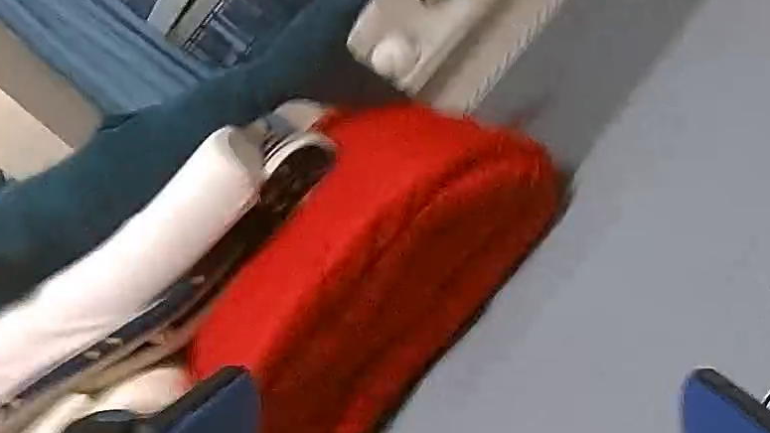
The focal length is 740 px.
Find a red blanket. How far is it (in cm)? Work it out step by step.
Position in the image: (425, 211)
Edges: (289, 220), (444, 349)
Apparent size = √((444 - 289)² + (349 - 220)²) = 202 px
Actual size ≈ 26.0 cm
Depth = focal length × actual size / apparent size = 740 × 26.0 / 202 = 95.2 cm
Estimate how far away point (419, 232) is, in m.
0.887
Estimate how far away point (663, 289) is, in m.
0.726
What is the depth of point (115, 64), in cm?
167.1
